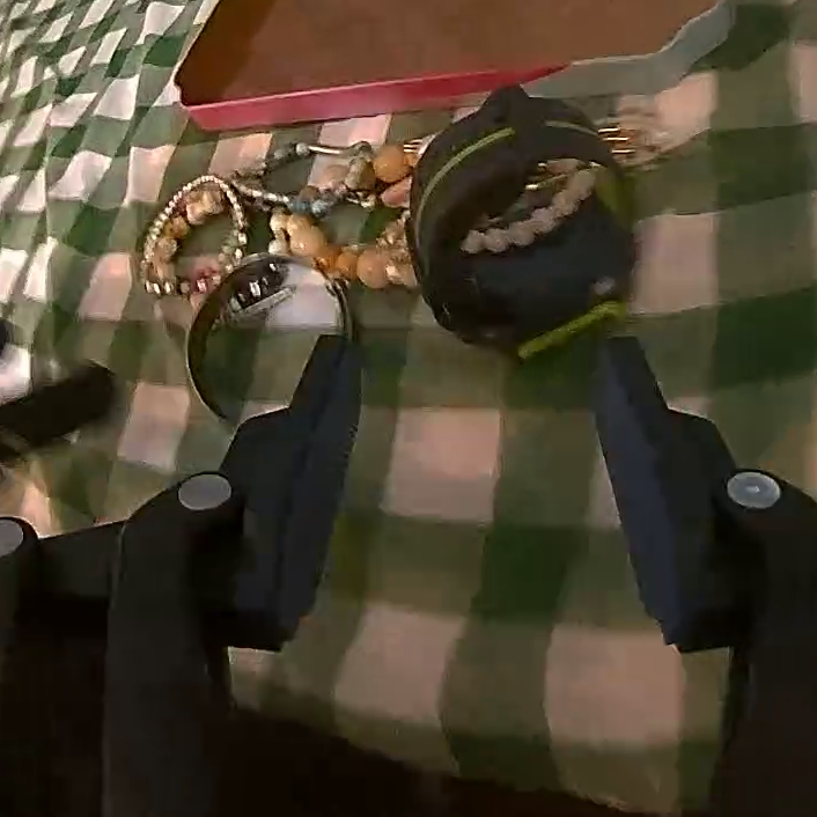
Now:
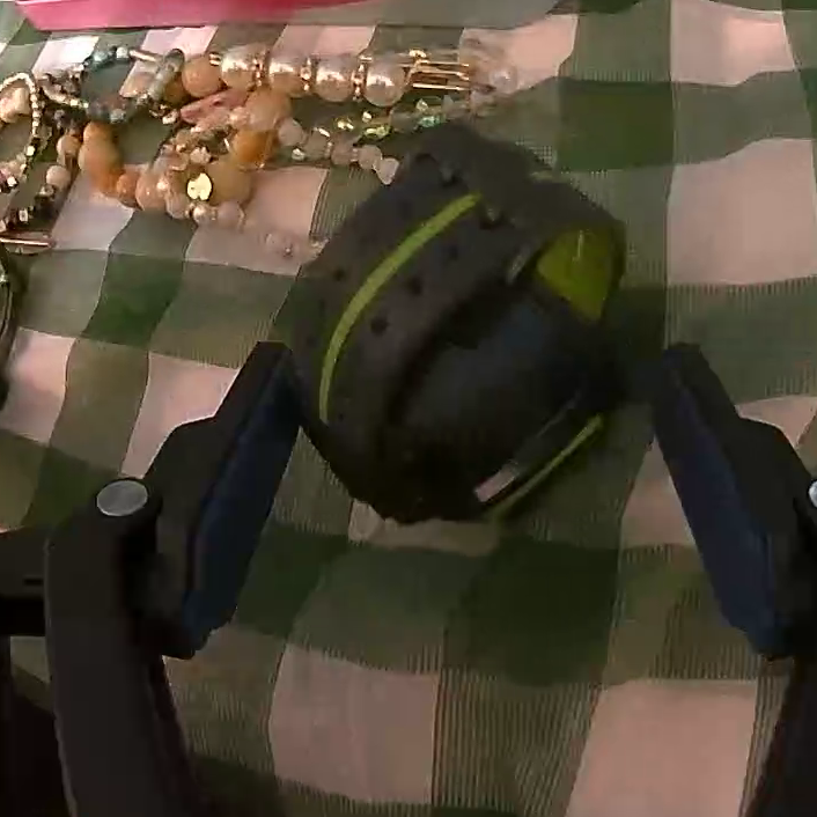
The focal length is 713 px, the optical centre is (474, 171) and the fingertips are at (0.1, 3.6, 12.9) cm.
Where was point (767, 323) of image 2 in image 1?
out of view
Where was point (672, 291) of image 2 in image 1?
out of view
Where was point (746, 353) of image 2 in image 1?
out of view
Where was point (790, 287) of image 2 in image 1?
out of view
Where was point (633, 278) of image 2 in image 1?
[790, 284]
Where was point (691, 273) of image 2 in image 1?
out of view
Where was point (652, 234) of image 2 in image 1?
[795, 245]
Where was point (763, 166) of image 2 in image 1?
out of view
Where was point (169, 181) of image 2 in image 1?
[398, 265]
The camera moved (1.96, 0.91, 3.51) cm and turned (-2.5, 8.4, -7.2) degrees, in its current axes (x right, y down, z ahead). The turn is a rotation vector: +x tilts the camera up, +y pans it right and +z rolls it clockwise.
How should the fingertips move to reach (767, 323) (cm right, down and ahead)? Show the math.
Match in image 1: out of view, so can't triangulate
Estimated depth ≈ 12.0 cm
Right of the camera ≈ 5.3 cm
Down from the camera ≈ 2.8 cm
Offset = (right, down, depth) - fingertips = (5.3, 2.8, 12.0) - (0.1, 3.6, 12.9) = (5.2, -0.8, -0.9) cm
Between the fingers? no
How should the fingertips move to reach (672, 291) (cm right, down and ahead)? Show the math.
Match in image 1: out of view, so can't triangulate
Estimated depth ≈ 13.2 cm
Right of the camera ≈ 3.8 cm
Down from the camera ≈ 2.3 cm
Offset = (right, down, depth) - fingertips = (3.8, 2.3, 13.2) - (0.1, 3.6, 12.9) = (3.7, -1.3, 0.3) cm
Between the fingers? maybe
